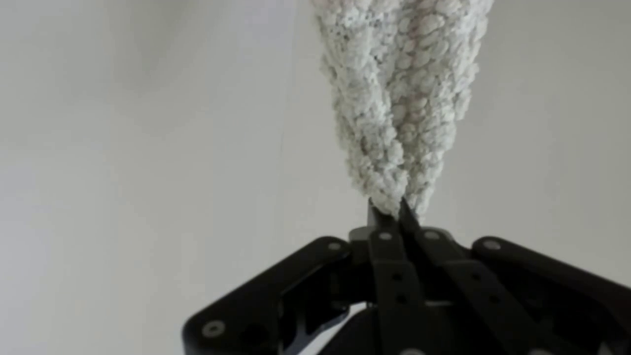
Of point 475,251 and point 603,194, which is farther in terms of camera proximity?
point 603,194

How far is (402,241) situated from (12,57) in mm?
436

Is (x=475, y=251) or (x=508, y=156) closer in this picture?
(x=475, y=251)

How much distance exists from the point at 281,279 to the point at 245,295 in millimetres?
11

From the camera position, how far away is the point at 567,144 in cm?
51.6

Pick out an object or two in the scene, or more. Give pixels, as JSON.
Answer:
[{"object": "blanket", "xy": [394, 88]}]

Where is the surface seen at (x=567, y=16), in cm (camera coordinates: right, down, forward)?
(33.0, -21.4, 47.9)

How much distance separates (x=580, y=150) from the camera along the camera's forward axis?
51.5cm

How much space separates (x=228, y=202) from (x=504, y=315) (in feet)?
1.57

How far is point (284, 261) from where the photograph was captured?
0.364 ft

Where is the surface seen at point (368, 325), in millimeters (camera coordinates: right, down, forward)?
(12, 35, 87)

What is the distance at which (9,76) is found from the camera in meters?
0.36

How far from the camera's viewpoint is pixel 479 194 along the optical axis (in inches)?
21.47

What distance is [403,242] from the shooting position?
124 millimetres

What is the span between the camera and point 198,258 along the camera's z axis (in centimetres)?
52.2

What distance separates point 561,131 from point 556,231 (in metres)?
0.15

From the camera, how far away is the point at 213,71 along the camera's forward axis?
0.47 metres
